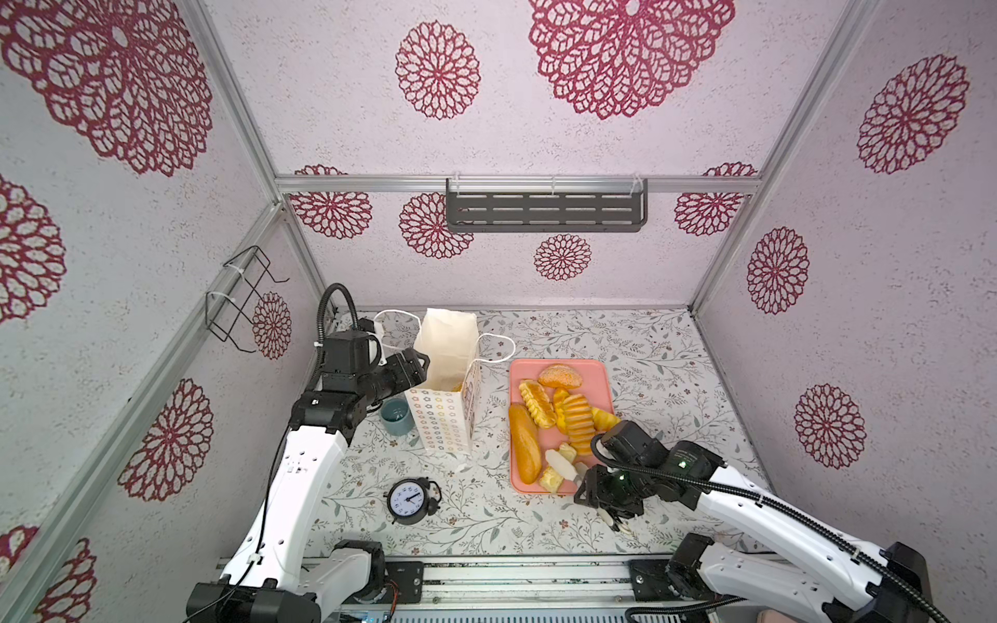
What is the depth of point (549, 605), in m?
0.734
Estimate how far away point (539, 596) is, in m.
0.747
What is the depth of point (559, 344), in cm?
115.4
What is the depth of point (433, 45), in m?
0.750
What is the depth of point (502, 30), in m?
0.733
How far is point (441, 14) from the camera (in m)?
0.714
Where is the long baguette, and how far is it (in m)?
(527, 437), 0.898 m
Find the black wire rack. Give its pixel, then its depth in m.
(227, 314), 0.769 m
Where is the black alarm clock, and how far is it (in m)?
(411, 501), 0.832 m
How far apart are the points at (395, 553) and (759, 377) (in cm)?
98.0
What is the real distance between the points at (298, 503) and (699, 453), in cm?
52.4
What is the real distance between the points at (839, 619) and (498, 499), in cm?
56.9
